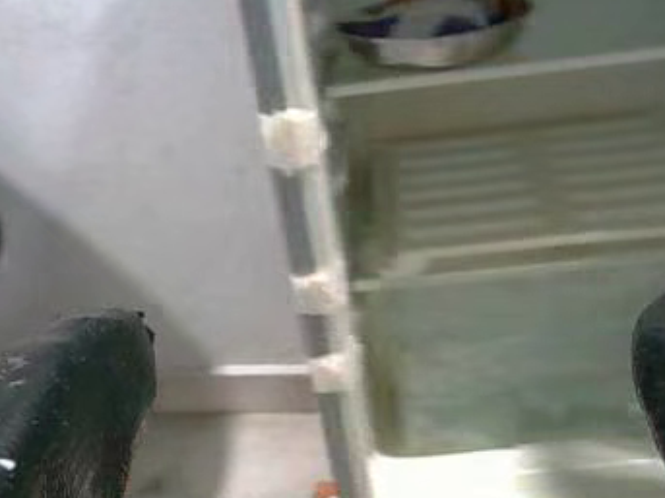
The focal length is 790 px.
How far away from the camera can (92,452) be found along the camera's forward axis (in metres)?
0.079

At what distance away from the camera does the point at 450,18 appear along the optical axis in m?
0.630

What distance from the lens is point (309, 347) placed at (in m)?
0.633

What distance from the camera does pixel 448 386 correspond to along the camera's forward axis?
774mm

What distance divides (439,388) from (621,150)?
1.019ft

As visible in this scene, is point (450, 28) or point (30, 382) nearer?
point (30, 382)

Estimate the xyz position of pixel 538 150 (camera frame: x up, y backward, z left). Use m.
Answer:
(0.103, -0.838, -0.216)

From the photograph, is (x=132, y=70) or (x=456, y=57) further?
(x=132, y=70)

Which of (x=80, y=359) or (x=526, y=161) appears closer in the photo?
(x=80, y=359)

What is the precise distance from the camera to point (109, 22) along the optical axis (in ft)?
3.233

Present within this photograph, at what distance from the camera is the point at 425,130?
90.5 cm

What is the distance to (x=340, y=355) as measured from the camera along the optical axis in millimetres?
642

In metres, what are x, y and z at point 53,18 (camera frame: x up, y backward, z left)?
(0.279, -0.993, 0.340)

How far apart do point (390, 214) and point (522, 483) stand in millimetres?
296

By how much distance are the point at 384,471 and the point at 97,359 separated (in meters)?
0.743

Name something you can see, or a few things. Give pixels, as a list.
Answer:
- wire shelf (543, 188)

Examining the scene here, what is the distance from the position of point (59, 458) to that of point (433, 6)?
630mm

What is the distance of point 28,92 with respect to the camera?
3.434 feet
